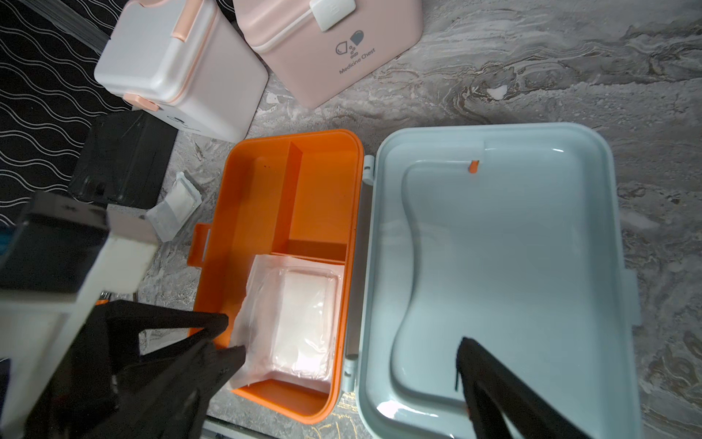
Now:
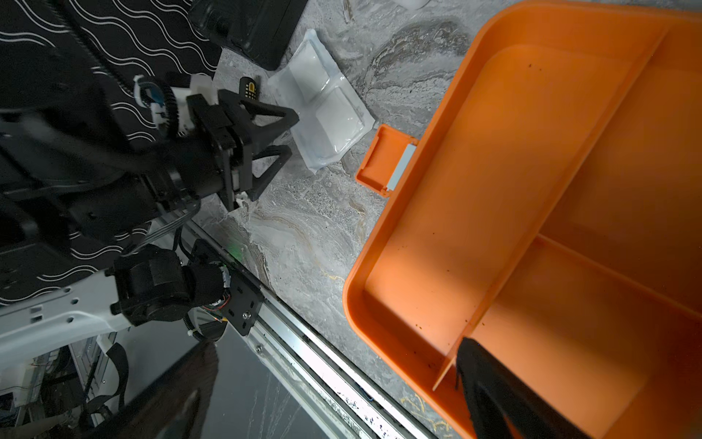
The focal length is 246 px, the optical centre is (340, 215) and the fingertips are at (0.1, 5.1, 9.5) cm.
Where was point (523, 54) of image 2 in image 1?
[262, 161]
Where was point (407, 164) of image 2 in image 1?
[209, 243]
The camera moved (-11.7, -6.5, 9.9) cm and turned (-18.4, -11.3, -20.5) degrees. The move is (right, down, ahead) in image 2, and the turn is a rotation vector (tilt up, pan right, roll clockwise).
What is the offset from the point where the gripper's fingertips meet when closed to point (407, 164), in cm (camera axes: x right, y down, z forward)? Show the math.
Same point in image 1: (209, 243)
Lens distortion: small
With the camera's turn undone = (209, 243) rotated by (18.4, 11.3, 20.5) degrees = (274, 127)
Parallax in x = 274 - 407 = -133 px
Pixels from centre = 274 - 340 = -66 px
Depth = (focal length * move right - pixels from centre * move ahead) / parallax = (246 * (-11.7) - (-66) * 9.9) / (-133) = (-2878.2 - (-653.4)) / (-133) = -2224.8 / (-133) = 16.7 cm
Right of the camera: about 4.6 cm
Down from the camera: about -3.2 cm
From the fingertips = (right, down, depth) - fingertips = (4.6, -3.2, 16.7) - (0.1, 5.1, 9.5) = (4.5, -8.3, 7.2) cm
Is that point where the fingertips would close? no
